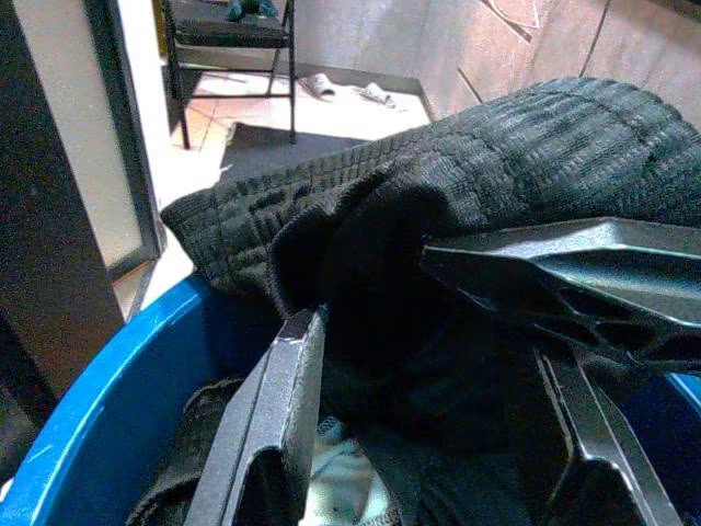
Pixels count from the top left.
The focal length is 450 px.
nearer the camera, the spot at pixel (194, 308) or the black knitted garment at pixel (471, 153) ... the black knitted garment at pixel (471, 153)
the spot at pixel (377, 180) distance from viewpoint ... 11 centimeters
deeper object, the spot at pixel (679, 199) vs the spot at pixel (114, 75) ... the spot at pixel (114, 75)
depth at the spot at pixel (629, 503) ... 6 centimeters
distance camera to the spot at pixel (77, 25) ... 76 centimeters
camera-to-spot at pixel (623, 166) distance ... 10 centimeters
